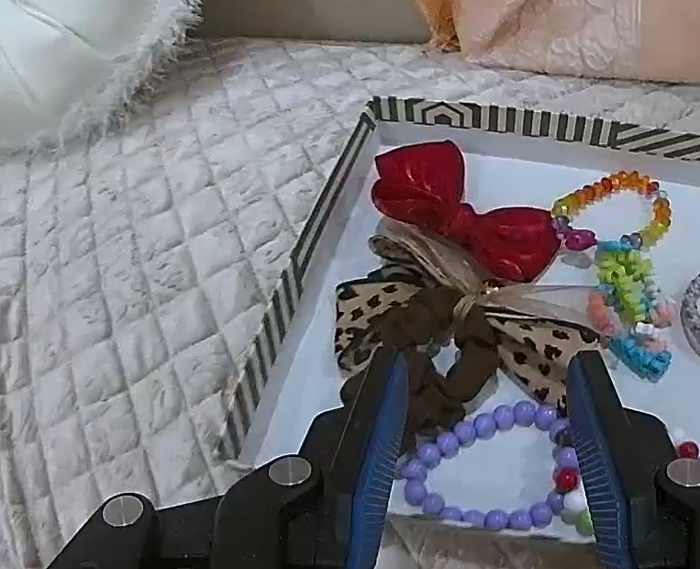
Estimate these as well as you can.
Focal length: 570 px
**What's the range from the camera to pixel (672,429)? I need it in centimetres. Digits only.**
21.4

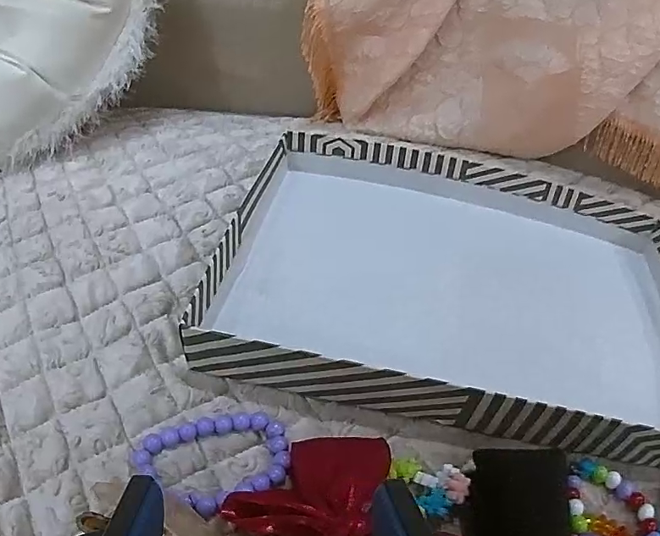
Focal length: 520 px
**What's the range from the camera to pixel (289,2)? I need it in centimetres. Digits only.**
50.1

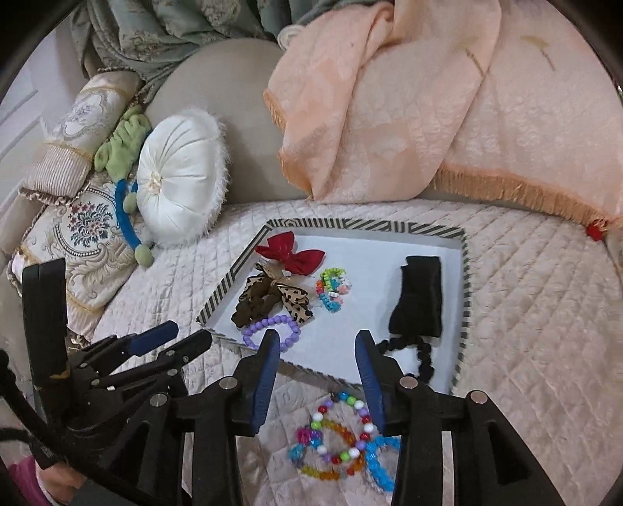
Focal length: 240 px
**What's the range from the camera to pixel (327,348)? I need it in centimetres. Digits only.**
26.4

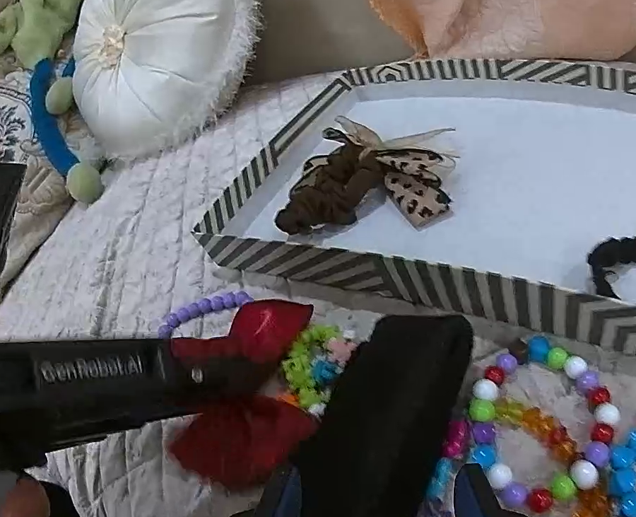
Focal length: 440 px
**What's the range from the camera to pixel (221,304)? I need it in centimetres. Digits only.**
27.4

